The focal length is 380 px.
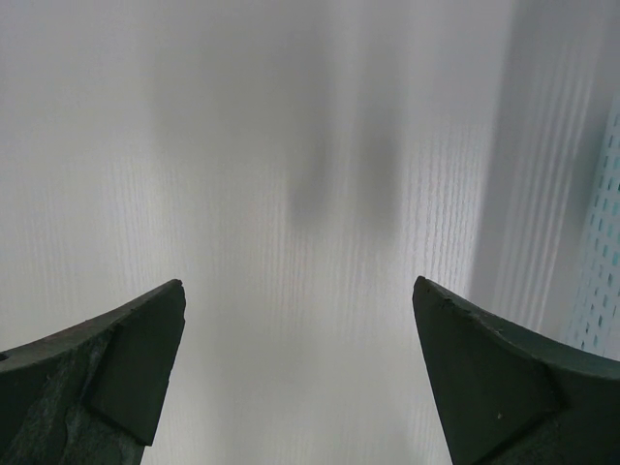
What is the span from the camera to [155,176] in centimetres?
25.8

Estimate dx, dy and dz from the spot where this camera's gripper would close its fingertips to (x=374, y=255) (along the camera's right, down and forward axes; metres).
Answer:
(0.046, -0.007, 0.102)

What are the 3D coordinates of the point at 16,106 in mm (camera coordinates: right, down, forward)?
(-202, -89, 258)

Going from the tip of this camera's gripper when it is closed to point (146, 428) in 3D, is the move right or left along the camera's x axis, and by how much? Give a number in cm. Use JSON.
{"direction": "left", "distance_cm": 4.4}

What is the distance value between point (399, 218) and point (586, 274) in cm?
11.7

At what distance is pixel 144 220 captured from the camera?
0.874ft

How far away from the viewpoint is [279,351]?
0.278 metres

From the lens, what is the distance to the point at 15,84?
0.255 metres

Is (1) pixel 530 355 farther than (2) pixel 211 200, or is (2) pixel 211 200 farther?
(2) pixel 211 200

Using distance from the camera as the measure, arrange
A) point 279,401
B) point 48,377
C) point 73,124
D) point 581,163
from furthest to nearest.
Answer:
point 279,401, point 73,124, point 581,163, point 48,377

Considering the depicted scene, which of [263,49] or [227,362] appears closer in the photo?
[263,49]

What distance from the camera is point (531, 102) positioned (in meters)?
0.217

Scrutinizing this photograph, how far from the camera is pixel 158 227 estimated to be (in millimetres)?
266

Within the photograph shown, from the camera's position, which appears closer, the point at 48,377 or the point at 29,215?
the point at 48,377

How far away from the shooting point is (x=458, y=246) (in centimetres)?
24.3

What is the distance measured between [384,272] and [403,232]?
0.030 m

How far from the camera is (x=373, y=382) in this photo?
275 mm

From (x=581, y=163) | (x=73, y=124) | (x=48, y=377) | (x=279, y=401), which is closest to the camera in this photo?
(x=48, y=377)

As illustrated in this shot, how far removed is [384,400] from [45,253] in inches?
10.89

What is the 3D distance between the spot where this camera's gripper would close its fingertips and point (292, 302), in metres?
0.122

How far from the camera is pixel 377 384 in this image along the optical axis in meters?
0.275

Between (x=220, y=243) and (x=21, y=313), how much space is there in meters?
0.181

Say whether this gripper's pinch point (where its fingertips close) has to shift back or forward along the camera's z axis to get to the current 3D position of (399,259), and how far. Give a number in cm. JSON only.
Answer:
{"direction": "forward", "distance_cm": 10.1}

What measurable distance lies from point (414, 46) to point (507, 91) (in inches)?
2.35

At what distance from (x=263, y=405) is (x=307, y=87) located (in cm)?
23.3

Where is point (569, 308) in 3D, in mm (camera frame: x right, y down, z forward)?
(167, 47, 242)

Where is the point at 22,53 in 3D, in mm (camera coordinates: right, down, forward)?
(-190, -121, 249)
